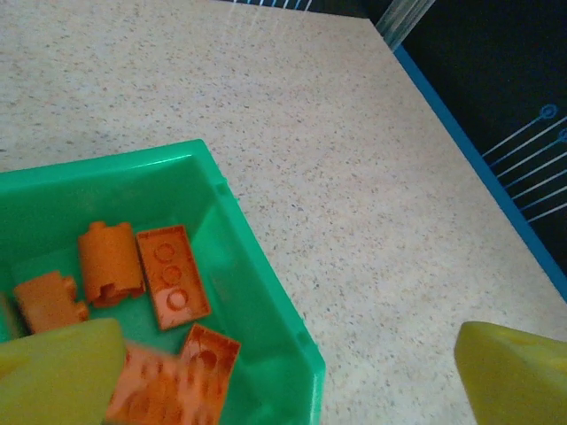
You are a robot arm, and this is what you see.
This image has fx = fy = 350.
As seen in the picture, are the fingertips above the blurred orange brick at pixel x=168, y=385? Yes.
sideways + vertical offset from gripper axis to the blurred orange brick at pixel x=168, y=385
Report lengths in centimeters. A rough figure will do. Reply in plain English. 6 centimetres left and 8 centimetres down to line up with the blurred orange brick at pixel x=168, y=385.
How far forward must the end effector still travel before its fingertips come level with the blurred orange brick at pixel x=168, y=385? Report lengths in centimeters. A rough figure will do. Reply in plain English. 4 centimetres forward.
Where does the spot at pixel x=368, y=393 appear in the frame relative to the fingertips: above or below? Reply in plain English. The spot at pixel x=368, y=393 appears below the fingertips in the frame.
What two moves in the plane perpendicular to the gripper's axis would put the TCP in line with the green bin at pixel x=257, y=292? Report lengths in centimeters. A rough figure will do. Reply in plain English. The sideways and vertical offset from the gripper's axis to the green bin at pixel x=257, y=292 is 2 centimetres left and 5 centimetres down.
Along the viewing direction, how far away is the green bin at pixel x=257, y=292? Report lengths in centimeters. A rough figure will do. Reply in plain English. Maybe 18 centimetres.
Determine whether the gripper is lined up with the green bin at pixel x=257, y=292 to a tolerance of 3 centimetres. no
